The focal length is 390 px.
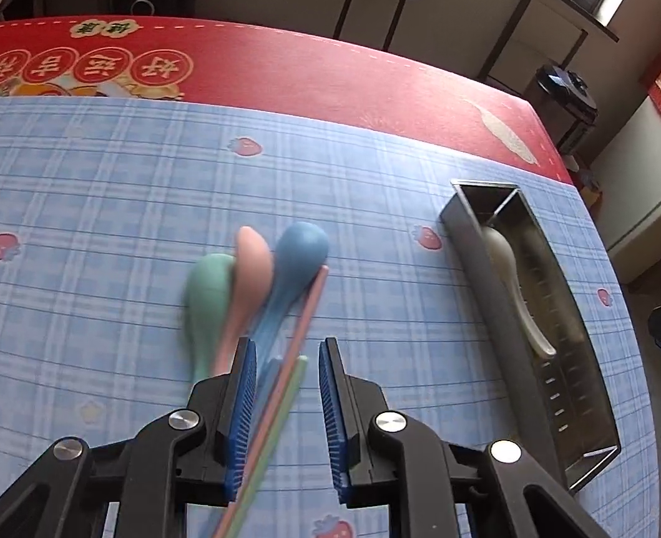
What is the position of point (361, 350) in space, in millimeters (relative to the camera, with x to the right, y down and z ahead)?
(22, 56, 261)

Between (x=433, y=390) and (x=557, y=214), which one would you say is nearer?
(x=433, y=390)

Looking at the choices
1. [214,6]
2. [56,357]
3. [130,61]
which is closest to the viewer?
[56,357]

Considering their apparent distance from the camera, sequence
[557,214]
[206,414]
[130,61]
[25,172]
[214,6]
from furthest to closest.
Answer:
1. [214,6]
2. [557,214]
3. [130,61]
4. [25,172]
5. [206,414]

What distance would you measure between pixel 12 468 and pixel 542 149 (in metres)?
0.700

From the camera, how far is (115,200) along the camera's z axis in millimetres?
257

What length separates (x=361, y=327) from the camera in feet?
0.886

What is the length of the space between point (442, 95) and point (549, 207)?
21.1cm

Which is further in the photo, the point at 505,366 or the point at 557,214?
the point at 557,214

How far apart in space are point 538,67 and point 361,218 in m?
1.443

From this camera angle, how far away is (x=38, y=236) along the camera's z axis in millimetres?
221

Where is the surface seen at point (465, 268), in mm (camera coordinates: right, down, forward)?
(120, 0, 326)

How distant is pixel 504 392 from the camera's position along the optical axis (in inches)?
10.97

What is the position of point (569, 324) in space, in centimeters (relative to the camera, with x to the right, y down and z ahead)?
(22.2, 5.3, 30.3)

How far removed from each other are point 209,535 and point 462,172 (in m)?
0.404

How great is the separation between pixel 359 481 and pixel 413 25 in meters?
1.363

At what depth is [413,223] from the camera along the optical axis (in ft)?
1.104

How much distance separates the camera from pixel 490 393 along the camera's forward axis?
0.275 m

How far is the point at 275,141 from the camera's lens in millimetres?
337

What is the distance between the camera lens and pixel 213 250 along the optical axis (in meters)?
0.264

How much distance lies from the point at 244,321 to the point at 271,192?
12.2 cm

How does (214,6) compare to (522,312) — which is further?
(214,6)

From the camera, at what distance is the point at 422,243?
0.328 m
